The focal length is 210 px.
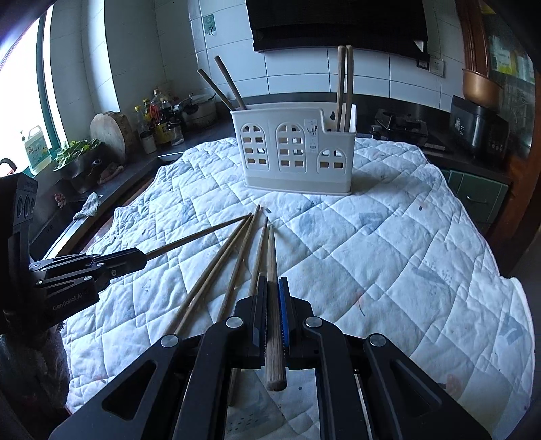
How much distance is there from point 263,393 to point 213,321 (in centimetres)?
8.9

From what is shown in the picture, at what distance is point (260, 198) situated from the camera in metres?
0.349

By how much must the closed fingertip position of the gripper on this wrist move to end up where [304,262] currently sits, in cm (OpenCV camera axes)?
(4.0, 0.0, 10.8)

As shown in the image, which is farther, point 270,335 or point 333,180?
point 333,180

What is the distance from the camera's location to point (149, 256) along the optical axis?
0.598 feet

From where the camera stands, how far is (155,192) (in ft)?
1.425

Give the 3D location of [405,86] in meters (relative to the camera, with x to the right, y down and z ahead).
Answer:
(0.720, -0.764, 0.727)

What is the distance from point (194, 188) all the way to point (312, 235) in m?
0.272

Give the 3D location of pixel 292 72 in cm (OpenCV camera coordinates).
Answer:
(12.3, -82.6, 86.0)

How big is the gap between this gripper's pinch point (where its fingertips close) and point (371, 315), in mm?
118

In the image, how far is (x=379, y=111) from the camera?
0.760 meters

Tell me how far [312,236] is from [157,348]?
232 mm

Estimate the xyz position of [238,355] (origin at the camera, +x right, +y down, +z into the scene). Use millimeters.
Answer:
(-11, 46, 67)

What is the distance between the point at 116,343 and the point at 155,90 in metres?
1.021

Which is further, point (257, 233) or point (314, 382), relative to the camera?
point (257, 233)

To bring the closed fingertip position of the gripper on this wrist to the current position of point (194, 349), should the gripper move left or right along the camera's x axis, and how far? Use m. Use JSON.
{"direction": "left", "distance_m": 0.031}

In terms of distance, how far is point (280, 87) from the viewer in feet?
3.058

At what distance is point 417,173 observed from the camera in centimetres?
36.4

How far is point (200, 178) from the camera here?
17.64 inches

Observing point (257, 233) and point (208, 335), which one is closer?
point (208, 335)

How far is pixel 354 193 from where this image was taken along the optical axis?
0.331 meters

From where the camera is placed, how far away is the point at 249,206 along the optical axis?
334 millimetres

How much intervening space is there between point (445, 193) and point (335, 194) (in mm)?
243

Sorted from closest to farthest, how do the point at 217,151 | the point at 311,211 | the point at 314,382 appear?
the point at 314,382
the point at 311,211
the point at 217,151

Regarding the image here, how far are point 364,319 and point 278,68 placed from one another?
1.162m

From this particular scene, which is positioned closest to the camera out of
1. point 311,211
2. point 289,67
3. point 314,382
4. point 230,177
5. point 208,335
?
point 208,335

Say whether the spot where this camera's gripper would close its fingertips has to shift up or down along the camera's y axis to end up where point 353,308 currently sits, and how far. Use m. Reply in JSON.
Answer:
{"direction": "down", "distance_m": 0.040}
